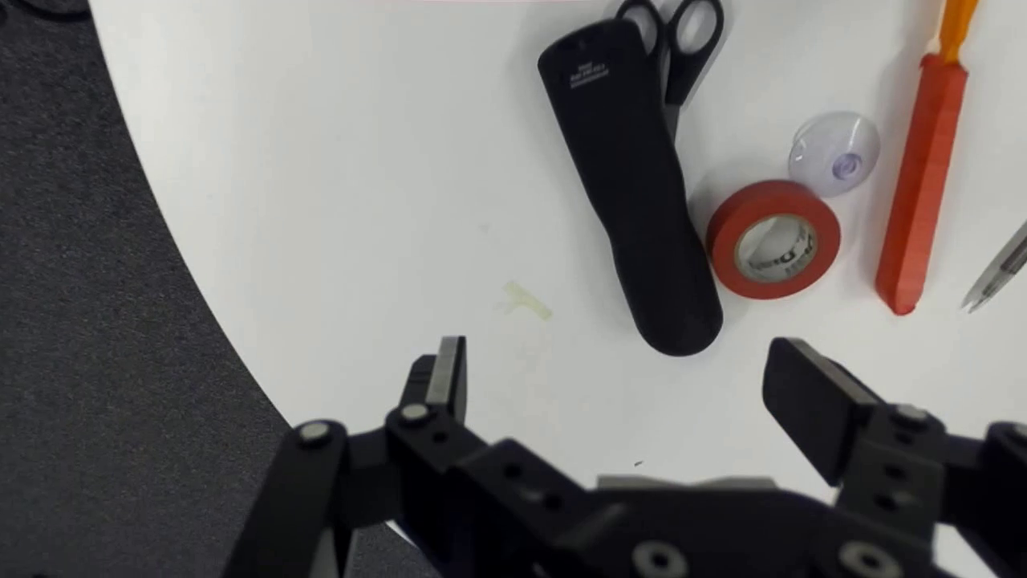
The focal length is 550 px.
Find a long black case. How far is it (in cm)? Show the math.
Pixel: (634, 185)
Edges: (593, 208), (681, 174)
Apparent size = √((681 − 593)² + (208 − 174)²) = 94 px
Actual size ≈ 4.7 cm
Distance from the camera = focal length × actual size / apparent size = 550 × 4.7 / 94 = 27.5 cm
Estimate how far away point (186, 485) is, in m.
1.652
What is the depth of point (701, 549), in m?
0.076
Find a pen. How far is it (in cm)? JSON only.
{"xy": [1000, 270], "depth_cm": 31.3}
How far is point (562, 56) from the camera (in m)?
0.255
